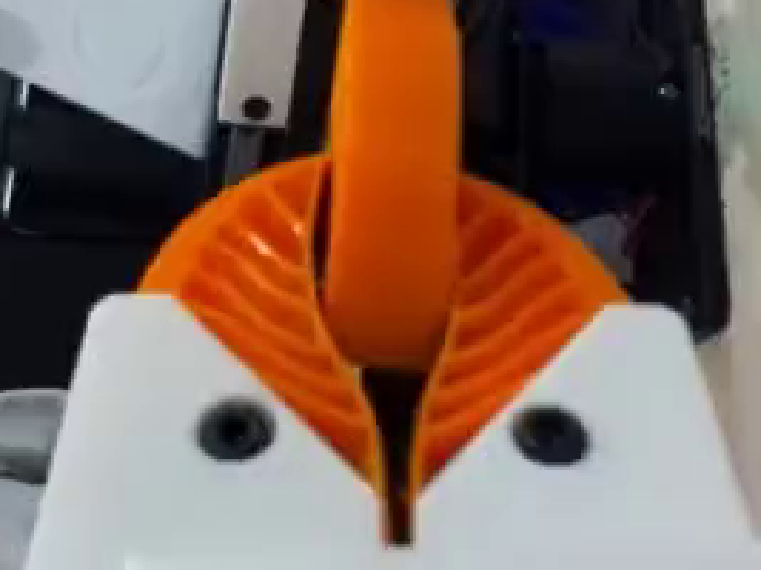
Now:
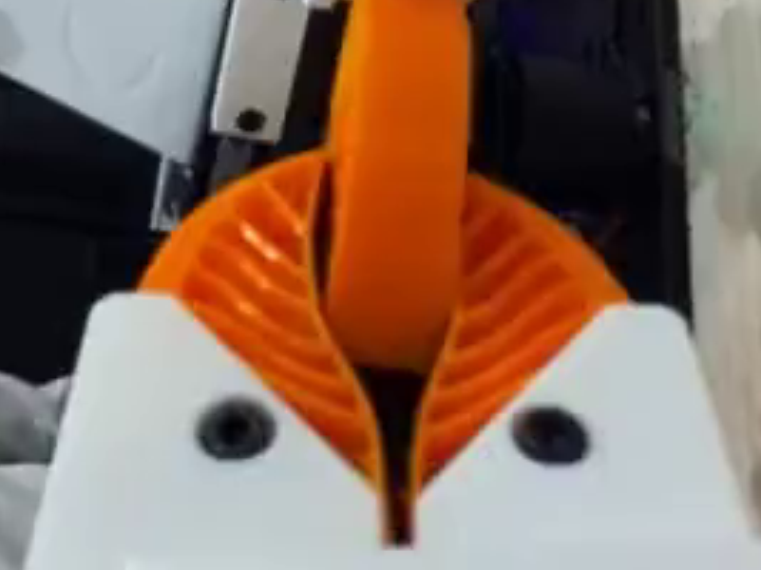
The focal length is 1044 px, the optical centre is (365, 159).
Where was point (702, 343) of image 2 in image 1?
[737, 319]
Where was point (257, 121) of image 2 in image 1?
[263, 108]
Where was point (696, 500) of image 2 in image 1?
on the gripper
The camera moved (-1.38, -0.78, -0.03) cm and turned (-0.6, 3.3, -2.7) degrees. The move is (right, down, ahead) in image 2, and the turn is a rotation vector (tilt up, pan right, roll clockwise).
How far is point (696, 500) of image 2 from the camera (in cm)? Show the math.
In image 1: it moves with the camera, so can't triangulate
Depth ~ 12.6 cm
